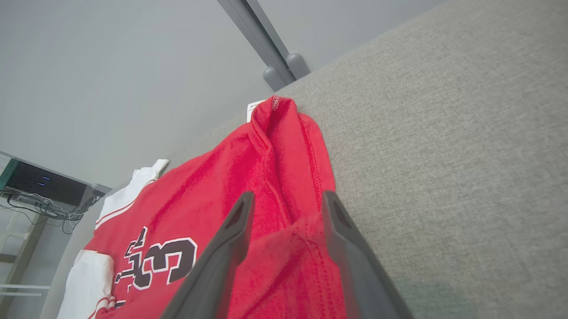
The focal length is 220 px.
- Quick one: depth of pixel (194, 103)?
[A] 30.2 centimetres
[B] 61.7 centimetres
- [B] 61.7 centimetres
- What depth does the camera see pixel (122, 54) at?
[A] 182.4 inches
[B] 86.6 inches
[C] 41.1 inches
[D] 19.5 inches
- [D] 19.5 inches
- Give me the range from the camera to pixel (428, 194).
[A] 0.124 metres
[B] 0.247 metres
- [A] 0.124 metres
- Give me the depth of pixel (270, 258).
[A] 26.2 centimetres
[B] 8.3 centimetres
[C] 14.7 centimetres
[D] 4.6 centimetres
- [C] 14.7 centimetres
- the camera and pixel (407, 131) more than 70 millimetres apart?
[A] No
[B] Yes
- [B] Yes
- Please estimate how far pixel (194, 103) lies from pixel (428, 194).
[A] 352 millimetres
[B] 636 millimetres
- [B] 636 millimetres
